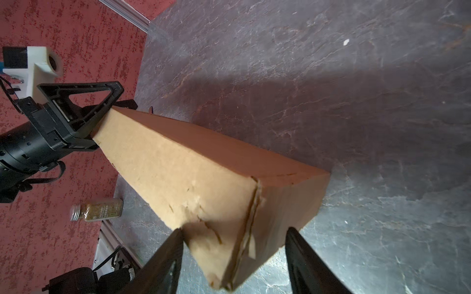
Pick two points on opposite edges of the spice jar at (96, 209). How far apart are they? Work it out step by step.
Real size ≈ 5.7 cm
Opposite edges: (95, 199), (97, 220)
Size in the image = sqrt((97 - 95)^2 + (220 - 199)^2) = 21 px
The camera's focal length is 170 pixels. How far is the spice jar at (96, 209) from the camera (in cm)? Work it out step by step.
Depth = focal length * real size / size in the image = 170 * 5.7 / 21 = 46.1 cm
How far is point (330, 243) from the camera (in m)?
0.184
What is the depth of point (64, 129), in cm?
19.5
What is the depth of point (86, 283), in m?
0.331
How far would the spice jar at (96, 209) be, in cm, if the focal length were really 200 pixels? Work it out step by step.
Depth = focal length * real size / size in the image = 200 * 5.7 / 21 = 54.3 cm
